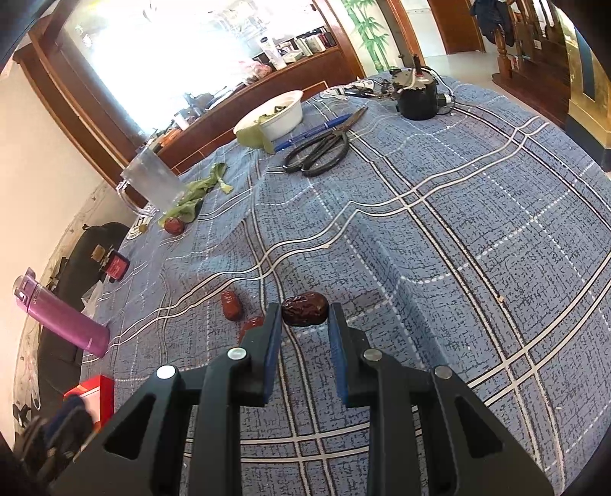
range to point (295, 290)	179 mm.
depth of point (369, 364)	73 mm.
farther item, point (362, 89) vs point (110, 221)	Point (110, 221).
